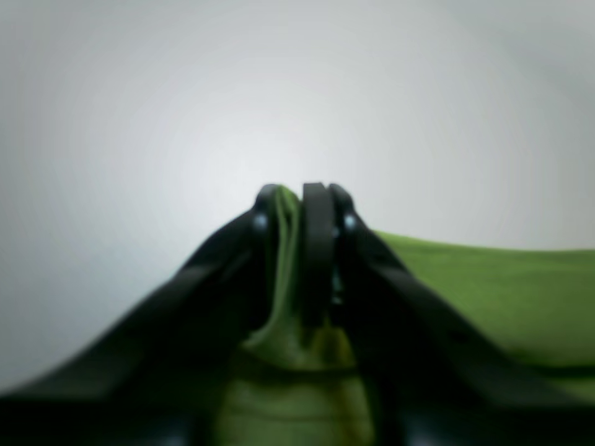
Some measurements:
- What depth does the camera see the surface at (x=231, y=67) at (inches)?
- approx. 5.9 in
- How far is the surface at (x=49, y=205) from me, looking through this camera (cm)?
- approx. 12.0 cm
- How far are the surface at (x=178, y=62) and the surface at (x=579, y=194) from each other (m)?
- approx. 0.201 m
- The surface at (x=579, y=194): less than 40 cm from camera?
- yes
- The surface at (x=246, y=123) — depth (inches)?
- approx. 5.7 in
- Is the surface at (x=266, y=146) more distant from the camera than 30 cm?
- no
